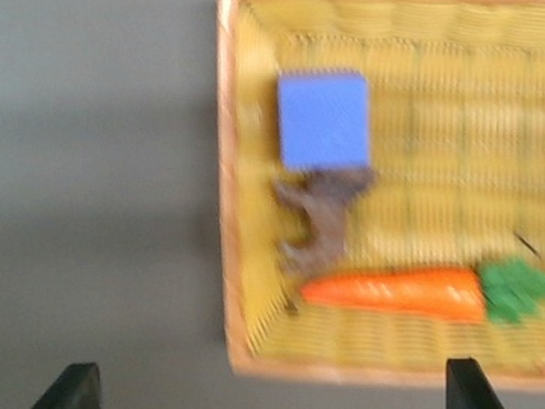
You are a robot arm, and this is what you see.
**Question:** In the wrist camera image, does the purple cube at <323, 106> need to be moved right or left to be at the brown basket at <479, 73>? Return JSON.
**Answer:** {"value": "right"}

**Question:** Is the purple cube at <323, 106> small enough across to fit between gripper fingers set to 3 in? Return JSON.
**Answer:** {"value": true}

